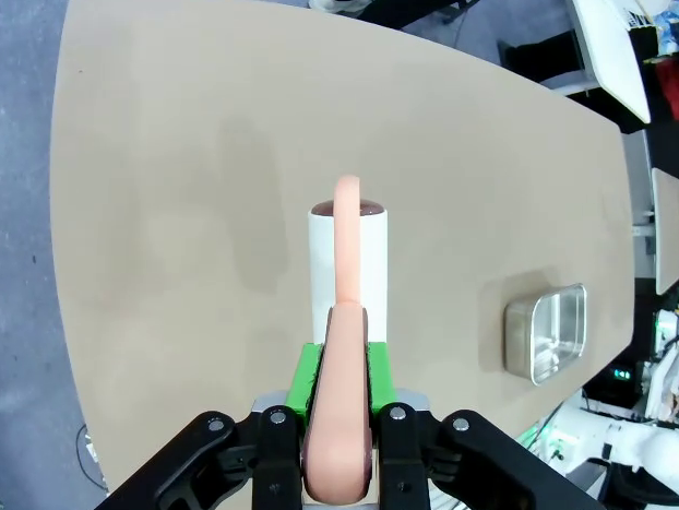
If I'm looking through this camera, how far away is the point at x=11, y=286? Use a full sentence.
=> The distance from the camera to the point at x=11, y=286 is 823 millimeters.
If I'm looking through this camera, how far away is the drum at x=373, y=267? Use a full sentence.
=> The distance from the camera to the drum at x=373, y=267 is 198 millimeters.
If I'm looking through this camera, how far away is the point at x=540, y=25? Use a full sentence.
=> The distance from the camera to the point at x=540, y=25 is 2254 millimeters.
